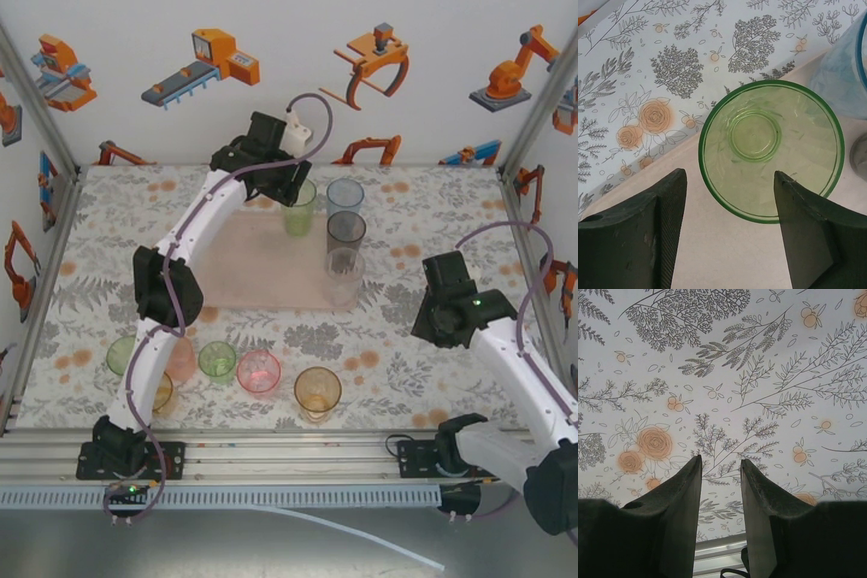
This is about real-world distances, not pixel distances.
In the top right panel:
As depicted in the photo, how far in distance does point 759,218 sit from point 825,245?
0.241ft

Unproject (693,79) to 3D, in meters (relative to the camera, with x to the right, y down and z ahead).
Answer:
(-0.033, -0.075, 0.274)

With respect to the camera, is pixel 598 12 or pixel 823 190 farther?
pixel 598 12

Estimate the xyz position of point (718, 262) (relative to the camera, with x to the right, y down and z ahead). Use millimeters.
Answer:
(-5, 146, 289)

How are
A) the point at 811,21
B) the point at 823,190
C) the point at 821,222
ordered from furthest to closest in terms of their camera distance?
the point at 811,21
the point at 823,190
the point at 821,222

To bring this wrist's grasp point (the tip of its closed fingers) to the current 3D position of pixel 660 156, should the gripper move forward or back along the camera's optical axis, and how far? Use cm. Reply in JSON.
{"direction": "forward", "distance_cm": 13.5}

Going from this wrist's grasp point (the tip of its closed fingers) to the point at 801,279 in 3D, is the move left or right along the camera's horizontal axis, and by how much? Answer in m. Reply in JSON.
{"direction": "right", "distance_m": 0.026}

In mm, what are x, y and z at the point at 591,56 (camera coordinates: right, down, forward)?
(-155, -104, 280)

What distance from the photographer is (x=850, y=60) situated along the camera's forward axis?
0.449 ft

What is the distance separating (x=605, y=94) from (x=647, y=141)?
0.248ft

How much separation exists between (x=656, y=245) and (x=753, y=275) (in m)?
0.239

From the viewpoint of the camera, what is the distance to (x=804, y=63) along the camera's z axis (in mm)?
263

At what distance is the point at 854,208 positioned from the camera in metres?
0.272

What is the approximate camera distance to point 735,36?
10.52 inches

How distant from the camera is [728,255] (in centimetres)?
28.7

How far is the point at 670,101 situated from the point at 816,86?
16.1 centimetres

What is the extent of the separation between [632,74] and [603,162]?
0.368 ft

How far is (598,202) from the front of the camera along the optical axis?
28.3 centimetres

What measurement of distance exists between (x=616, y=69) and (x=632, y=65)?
0.83 inches

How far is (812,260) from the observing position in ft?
0.255

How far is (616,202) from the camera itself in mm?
286

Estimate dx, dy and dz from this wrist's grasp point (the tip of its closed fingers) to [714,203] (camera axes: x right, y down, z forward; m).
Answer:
(-0.014, 0.052, 0.134)

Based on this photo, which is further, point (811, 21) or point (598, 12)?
point (598, 12)

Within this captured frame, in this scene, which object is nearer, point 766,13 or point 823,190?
point 823,190

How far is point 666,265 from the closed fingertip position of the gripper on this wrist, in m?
0.064

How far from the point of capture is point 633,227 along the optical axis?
0.071 meters

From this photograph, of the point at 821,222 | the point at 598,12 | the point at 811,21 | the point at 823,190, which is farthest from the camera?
the point at 598,12
